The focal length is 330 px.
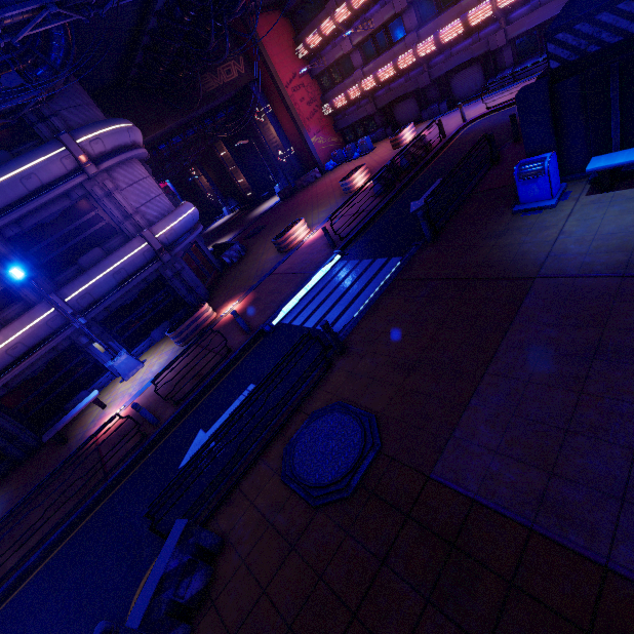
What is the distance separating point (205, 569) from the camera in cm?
556

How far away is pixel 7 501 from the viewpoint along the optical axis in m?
11.8

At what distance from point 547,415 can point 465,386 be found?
4.37 feet

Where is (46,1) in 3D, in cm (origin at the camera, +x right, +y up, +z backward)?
(-644, 750, -782)

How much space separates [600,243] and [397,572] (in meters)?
7.52

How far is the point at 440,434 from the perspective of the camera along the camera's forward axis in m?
5.56

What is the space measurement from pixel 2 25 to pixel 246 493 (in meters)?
12.1

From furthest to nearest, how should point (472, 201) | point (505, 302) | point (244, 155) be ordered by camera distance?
1. point (244, 155)
2. point (472, 201)
3. point (505, 302)

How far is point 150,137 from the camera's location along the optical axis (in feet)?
79.4

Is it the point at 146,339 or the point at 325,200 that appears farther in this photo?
the point at 325,200

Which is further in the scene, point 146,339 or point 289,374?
point 146,339

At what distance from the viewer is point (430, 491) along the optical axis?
4.93 metres

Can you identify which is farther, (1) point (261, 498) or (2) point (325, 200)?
(2) point (325, 200)

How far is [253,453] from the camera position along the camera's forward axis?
7402 mm

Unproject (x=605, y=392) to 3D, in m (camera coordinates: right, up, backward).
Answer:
(4.18, -1.10, -4.80)

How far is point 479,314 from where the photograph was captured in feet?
23.8

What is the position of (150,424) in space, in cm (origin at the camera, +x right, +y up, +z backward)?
(-560, -360, -1089)

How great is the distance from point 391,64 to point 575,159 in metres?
20.7

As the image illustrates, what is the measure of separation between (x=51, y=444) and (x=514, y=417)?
17319mm

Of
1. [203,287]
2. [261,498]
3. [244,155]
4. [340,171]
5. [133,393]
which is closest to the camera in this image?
[261,498]

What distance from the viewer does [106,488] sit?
9.42 meters

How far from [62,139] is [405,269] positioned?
14838 millimetres

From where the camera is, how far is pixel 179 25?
16.9 m
